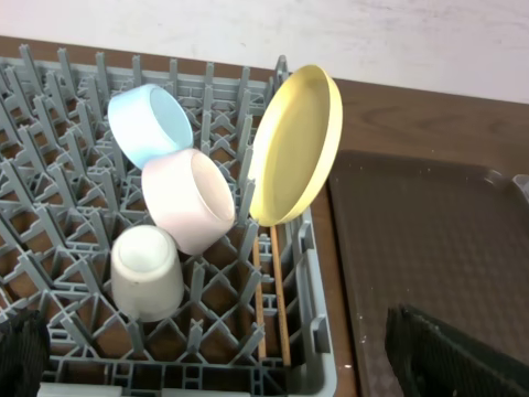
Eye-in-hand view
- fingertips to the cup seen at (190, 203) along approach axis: 23.9 centimeters
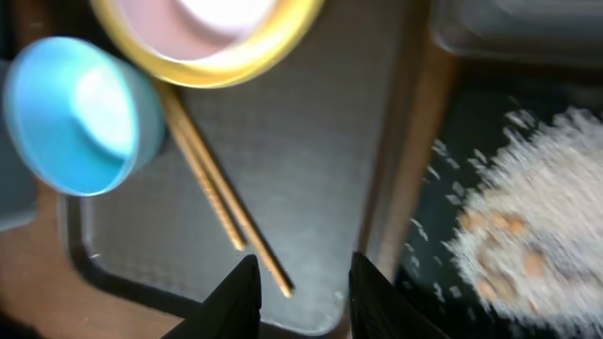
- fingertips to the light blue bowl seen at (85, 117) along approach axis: 20.4 centimeters
